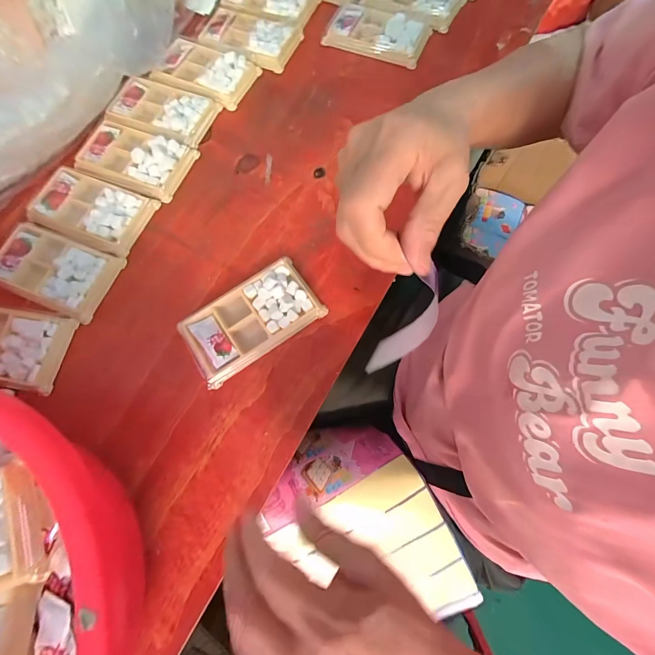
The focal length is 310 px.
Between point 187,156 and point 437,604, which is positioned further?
point 187,156

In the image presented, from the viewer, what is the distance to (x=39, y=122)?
0.334 m

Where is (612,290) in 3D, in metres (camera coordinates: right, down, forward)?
(0.158, -0.020, 0.171)

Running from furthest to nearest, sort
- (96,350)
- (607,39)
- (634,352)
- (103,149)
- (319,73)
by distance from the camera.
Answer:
(319,73), (103,149), (96,350), (607,39), (634,352)

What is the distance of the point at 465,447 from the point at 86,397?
36.5 centimetres

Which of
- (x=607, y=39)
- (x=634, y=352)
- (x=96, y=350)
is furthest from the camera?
(x=96, y=350)

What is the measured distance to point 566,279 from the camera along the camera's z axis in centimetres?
19.3

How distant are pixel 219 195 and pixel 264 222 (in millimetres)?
69

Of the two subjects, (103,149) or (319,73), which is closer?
(103,149)

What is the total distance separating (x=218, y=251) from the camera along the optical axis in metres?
0.354

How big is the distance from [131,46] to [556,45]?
1.487 feet

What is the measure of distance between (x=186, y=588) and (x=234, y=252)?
0.318m

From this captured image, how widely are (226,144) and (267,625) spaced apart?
465mm

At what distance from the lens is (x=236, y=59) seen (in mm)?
413

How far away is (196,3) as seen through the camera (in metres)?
0.462

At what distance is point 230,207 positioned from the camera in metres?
0.373

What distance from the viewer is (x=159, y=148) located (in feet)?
1.211

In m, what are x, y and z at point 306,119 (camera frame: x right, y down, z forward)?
(-0.028, -0.273, 0.406)

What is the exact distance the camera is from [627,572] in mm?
150

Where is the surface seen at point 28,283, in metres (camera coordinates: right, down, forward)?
(-0.320, -0.047, 0.332)

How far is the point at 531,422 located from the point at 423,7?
566mm

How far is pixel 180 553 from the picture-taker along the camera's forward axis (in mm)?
268
